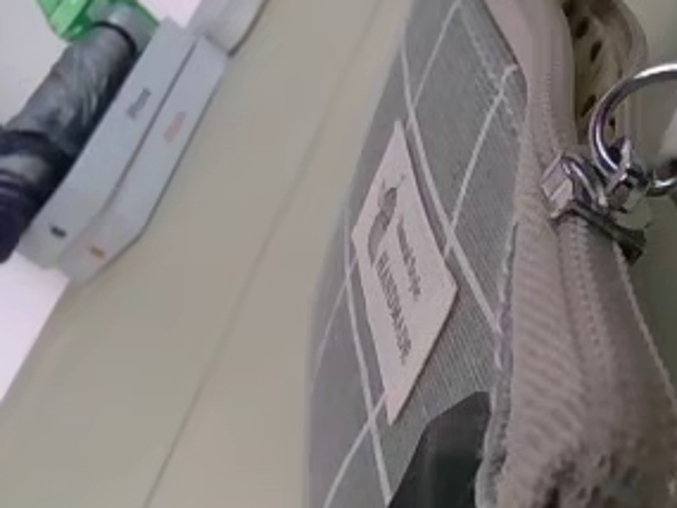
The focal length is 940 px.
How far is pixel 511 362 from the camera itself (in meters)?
0.068

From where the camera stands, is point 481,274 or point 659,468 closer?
point 659,468

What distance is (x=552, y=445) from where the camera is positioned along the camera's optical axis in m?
0.058

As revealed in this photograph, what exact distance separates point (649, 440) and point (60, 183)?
55.8 centimetres

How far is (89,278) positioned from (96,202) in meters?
0.069

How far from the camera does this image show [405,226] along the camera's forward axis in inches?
6.01

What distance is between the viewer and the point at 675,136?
0.082m

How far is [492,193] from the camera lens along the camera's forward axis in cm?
12.2

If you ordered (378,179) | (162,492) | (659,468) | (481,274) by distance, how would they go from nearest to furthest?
(659,468) → (481,274) → (378,179) → (162,492)

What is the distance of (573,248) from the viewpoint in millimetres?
77

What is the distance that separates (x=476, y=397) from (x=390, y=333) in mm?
52

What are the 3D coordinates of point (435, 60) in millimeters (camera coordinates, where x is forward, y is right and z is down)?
(157, 16, -32)

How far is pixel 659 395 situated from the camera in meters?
0.060

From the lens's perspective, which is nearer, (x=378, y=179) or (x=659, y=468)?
(x=659, y=468)

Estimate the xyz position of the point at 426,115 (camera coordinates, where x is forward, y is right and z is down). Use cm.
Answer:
(15.6, 1.5, -2.2)

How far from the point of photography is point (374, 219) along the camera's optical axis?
16.9 cm

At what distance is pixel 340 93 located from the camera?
0.405 meters

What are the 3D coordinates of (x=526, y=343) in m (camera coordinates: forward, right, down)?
(0.068, 0.014, 0.007)

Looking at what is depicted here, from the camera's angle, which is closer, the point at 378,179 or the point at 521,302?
the point at 521,302

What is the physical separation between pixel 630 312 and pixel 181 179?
1.721ft

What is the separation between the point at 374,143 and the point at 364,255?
0.028m

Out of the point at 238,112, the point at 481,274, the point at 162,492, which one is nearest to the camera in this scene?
the point at 481,274
